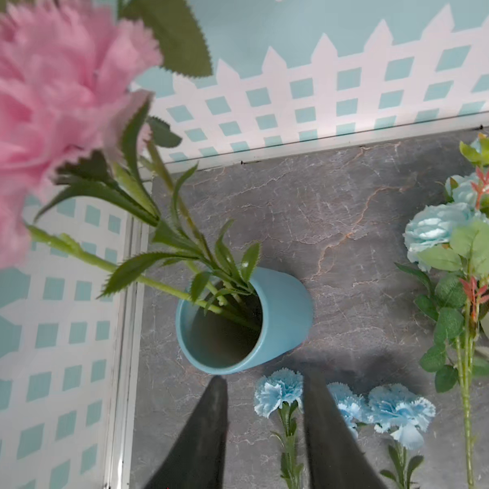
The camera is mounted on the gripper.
Lateral offset, tool tip to the blue flower at pixel (x=399, y=408)? In cm, please.
right: 14.6
sideways offset the teal vase vs gripper
In cm, please.
left: 4.3
The teal vase — how far ahead of the fingertips along the approach axis? In cm, please. Digits only.
8.6
